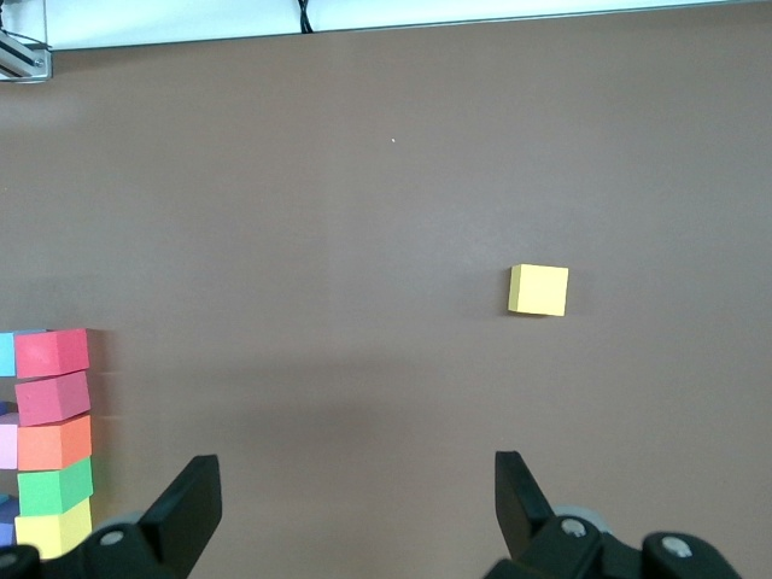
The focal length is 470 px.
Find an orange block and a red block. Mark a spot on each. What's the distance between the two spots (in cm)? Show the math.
Orange block: at (52, 446), depth: about 63.5 cm
Red block: at (57, 352), depth: about 63.5 cm
Difference in the image plane: about 12.9 cm
Depth difference = 63.5 - 63.5 = 0.0 cm
Total distance = sqrt(difference in the image plane^2 + depth difference^2) = sqrt(12.9^2 + 0.0^2) = 12.9 cm
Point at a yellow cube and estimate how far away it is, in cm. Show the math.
Location: (537, 290)
Opposite edges: (536, 314), (540, 266)
Apparent span = sqrt((540 - 536)^2 + (314 - 266)^2) = 48 px
Real span: about 6.2 cm
Depth = focal length * real span / apparent span = 470 * 6.2 / 48 = 60.7 cm
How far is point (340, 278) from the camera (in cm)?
67.2
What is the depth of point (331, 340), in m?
0.674
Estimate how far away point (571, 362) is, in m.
0.656
